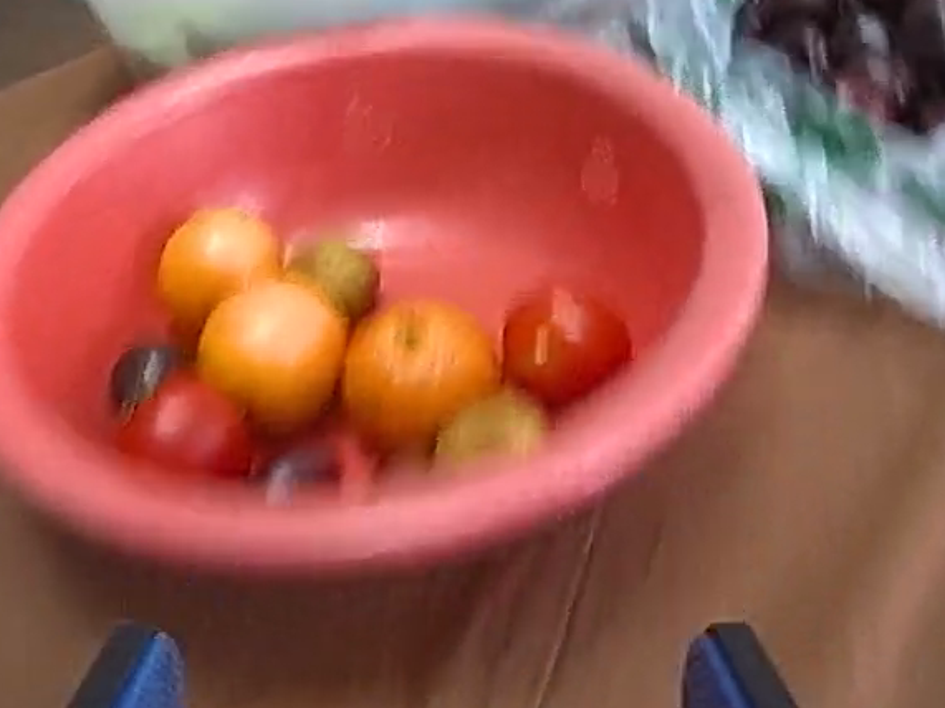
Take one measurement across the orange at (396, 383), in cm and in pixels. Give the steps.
Real size ≈ 3.8 cm
Opposite edges: (351, 421), (472, 321)
Size in the image = sqrt((472 - 351)^2 + (421 - 321)^2) = 157 px
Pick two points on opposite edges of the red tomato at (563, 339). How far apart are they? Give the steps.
Real size ≈ 3.0 cm
Opposite edges: (510, 383), (606, 306)
Size in the image = sqrt((606 - 510)^2 + (383 - 306)^2) = 123 px
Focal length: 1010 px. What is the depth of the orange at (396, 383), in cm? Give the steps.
Distance = focal length * real size / size in the image = 1010 * 3.8 / 157 = 24.4 cm
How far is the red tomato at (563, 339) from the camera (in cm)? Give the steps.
Distance = focal length * real size / size in the image = 1010 * 3.0 / 123 = 24.6 cm
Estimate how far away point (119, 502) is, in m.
0.181
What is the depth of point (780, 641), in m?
0.205
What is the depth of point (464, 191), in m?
0.309
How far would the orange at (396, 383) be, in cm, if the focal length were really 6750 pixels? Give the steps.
Distance = focal length * real size / size in the image = 6750 * 3.8 / 157 = 163.4 cm
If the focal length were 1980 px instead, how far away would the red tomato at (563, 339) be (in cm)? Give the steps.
Distance = focal length * real size / size in the image = 1980 * 3.0 / 123 = 48.3 cm
